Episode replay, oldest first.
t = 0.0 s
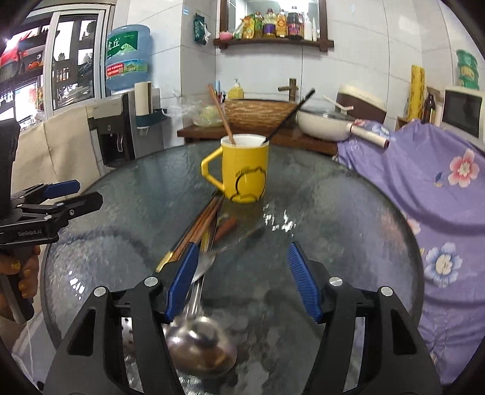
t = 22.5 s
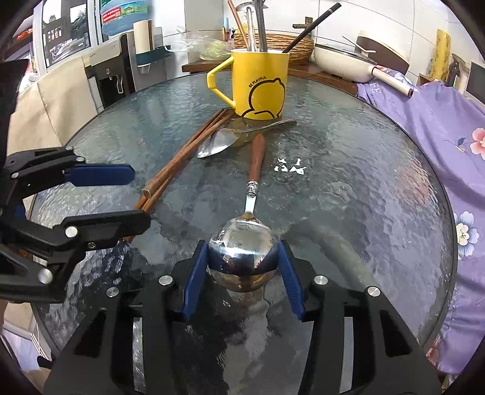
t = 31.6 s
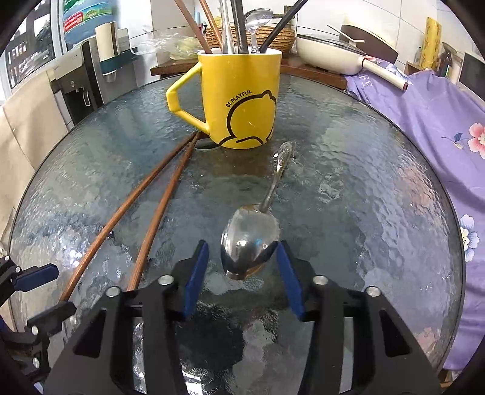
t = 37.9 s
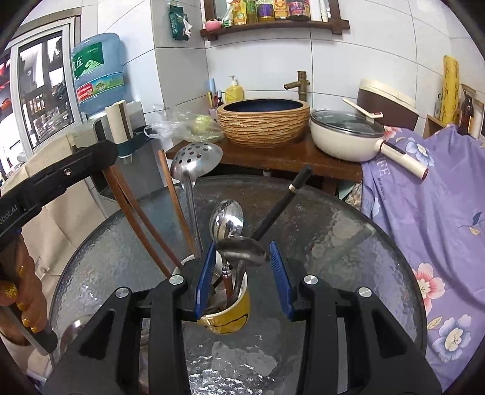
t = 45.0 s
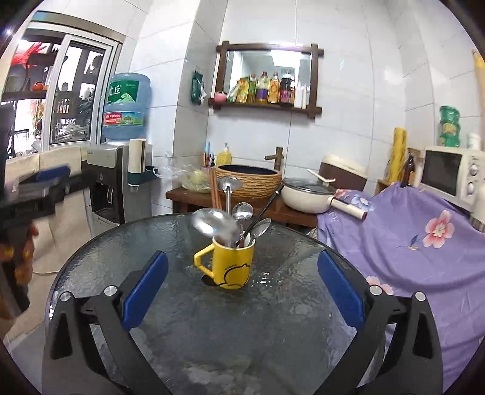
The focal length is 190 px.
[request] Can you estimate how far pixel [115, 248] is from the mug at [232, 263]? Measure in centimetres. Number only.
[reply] 33.9
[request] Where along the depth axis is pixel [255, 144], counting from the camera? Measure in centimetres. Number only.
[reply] 124.1
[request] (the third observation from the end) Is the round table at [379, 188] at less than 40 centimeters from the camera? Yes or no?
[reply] yes
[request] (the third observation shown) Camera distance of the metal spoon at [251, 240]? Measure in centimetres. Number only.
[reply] 10.7
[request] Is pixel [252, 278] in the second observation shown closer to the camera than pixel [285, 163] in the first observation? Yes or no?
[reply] yes
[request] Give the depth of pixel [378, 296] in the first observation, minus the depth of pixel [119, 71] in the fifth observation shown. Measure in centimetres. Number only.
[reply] -79.1
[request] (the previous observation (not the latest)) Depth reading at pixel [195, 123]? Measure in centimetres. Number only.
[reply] 76.6
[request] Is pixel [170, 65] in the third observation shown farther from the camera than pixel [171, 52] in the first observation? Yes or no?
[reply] no
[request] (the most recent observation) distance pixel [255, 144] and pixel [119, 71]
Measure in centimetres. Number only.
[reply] 112.0
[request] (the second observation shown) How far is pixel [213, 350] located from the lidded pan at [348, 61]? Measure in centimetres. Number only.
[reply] 81.2
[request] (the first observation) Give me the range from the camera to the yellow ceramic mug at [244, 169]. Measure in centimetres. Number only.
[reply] 30.4
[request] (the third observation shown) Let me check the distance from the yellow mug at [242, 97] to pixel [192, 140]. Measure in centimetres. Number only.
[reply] 8.3
